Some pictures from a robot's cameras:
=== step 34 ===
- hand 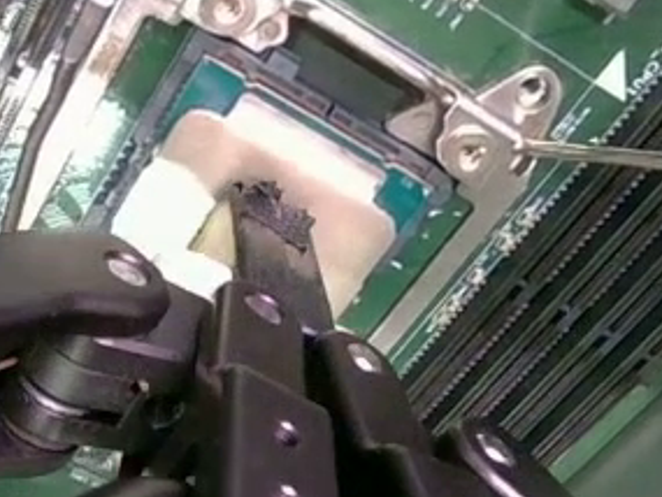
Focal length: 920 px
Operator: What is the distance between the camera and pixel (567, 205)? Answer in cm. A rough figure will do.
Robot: 17cm
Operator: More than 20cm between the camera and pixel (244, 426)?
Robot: no
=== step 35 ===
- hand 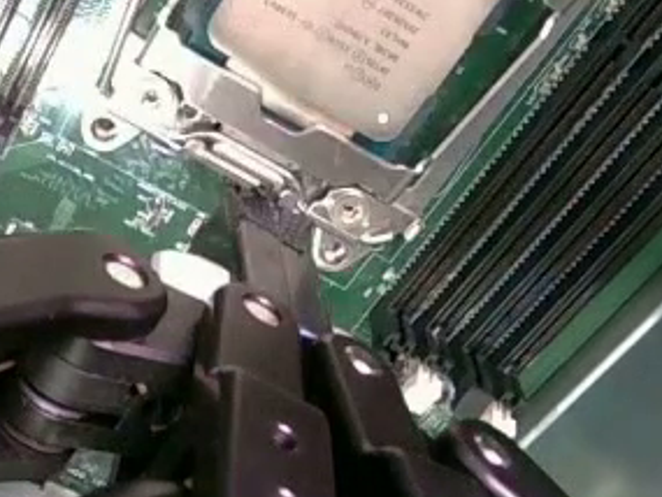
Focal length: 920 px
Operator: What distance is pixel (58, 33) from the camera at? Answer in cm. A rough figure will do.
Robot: 17cm
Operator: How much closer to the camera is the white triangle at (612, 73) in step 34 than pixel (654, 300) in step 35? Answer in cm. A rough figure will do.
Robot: 5cm
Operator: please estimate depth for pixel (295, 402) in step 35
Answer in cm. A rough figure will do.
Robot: 10cm
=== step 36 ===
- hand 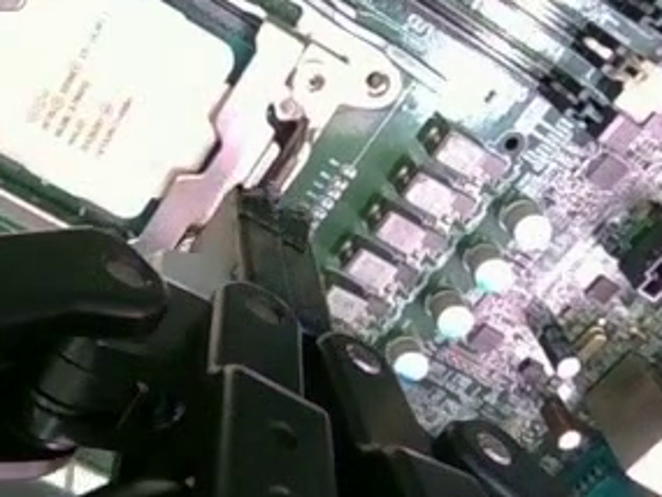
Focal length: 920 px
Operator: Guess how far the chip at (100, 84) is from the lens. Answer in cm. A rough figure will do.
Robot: 18cm
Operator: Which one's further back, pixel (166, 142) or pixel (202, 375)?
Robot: pixel (166, 142)
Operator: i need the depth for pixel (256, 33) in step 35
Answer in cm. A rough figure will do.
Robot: 17cm
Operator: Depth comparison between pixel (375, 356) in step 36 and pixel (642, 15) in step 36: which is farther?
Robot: pixel (642, 15) in step 36
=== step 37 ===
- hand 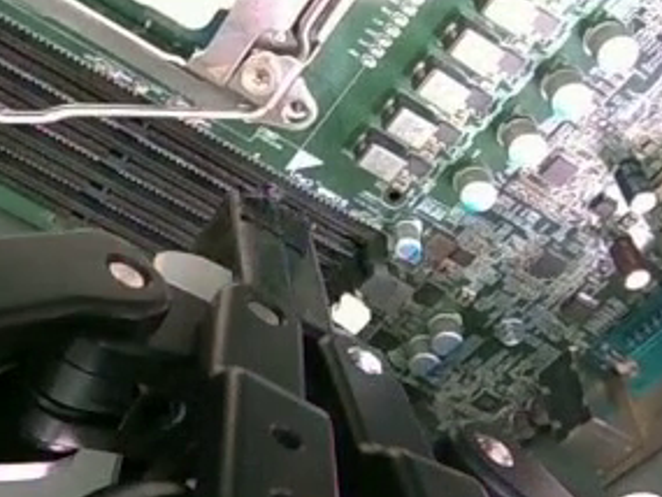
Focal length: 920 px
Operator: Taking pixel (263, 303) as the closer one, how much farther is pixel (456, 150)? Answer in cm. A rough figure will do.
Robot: 9cm
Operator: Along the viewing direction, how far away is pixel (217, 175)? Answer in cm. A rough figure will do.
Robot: 22cm
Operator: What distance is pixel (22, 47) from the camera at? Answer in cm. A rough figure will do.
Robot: 20cm
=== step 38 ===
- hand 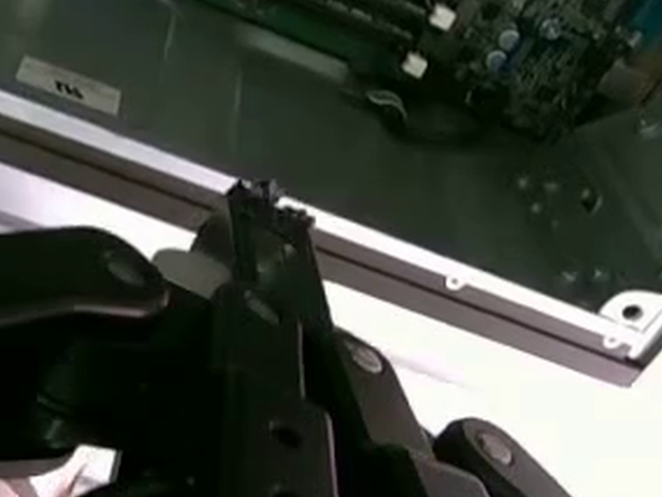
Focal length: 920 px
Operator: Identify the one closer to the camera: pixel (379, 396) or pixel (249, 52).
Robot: pixel (379, 396)
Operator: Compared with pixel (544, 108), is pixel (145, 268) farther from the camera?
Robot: no
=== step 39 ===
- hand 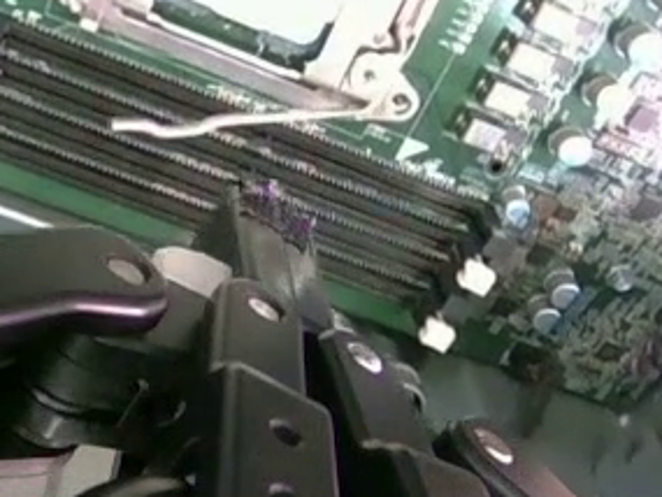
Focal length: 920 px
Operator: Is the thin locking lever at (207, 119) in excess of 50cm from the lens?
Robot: no
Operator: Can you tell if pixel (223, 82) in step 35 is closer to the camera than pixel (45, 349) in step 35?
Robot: no
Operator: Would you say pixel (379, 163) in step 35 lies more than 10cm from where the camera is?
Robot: yes
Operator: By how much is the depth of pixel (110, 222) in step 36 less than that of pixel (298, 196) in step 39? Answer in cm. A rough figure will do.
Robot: 5cm
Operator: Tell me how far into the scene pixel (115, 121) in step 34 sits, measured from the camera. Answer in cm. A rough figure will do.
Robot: 15cm
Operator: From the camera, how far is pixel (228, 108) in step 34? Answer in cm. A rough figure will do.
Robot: 15cm
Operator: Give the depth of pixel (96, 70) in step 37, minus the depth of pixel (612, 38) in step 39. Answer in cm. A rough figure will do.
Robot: -4cm
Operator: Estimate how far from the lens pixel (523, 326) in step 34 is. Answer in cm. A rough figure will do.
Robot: 18cm
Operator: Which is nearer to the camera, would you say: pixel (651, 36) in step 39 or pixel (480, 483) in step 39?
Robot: pixel (480, 483) in step 39
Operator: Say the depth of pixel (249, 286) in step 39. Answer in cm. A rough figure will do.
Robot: 13cm
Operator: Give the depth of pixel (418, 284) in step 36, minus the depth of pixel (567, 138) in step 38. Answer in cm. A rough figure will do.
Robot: -14cm
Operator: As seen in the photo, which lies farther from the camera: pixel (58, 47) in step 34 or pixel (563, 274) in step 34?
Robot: pixel (563, 274) in step 34
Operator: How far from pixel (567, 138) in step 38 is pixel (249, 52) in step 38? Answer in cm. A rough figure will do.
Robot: 12cm
